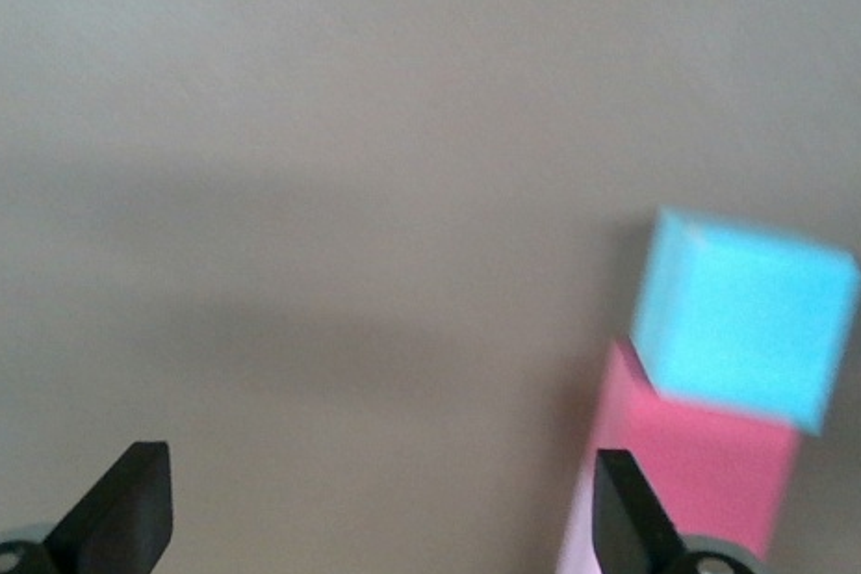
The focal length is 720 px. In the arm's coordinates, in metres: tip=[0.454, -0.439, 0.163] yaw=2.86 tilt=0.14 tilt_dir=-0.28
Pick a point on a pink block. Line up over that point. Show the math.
Pink block: pixel (717, 465)
Spot straight below the gripper: (460, 315)
Offset right in the image ≈ 0.101 m
Offset up in the image ≈ -0.042 m
Image right, in the arm's axes = (cos(yaw), sin(yaw)) = (cos(2.86), sin(2.86)) = (-0.961, 0.278)
Image up, in the arm's axes = (-sin(yaw), cos(yaw)) = (-0.278, -0.961)
Move = offset right * image right + offset up * image up = 0.101 * (-0.961, 0.278) + (-0.042) * (-0.278, -0.961) = (-0.085, 0.068) m
Goal = tip + move = (0.454, -0.439) + (-0.085, 0.068) = (0.369, -0.371) m
Distance to move = sqrt((-0.085)^2 + 0.068^2) = 0.109 m
Lined up already (within 0.02 m)? 0.109 >= 0.02, so no
